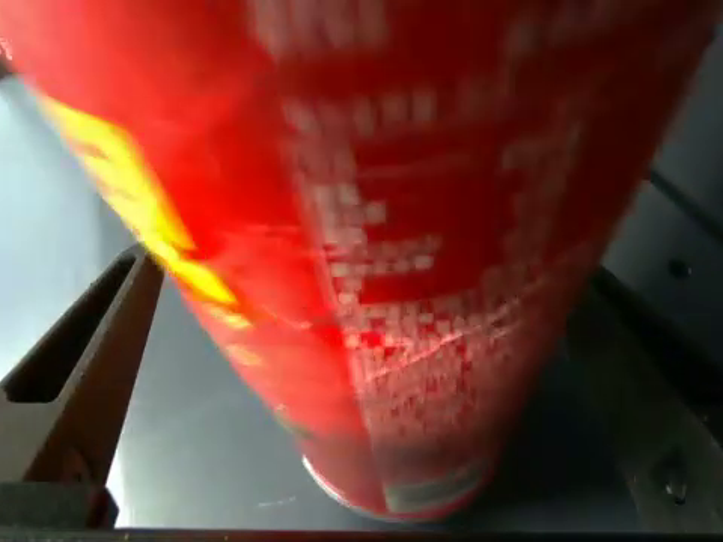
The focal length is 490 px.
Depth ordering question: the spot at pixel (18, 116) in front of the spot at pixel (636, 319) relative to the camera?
no
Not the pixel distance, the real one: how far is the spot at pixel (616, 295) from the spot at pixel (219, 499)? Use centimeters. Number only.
12.6
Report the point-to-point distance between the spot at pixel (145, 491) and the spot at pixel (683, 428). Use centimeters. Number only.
14.8
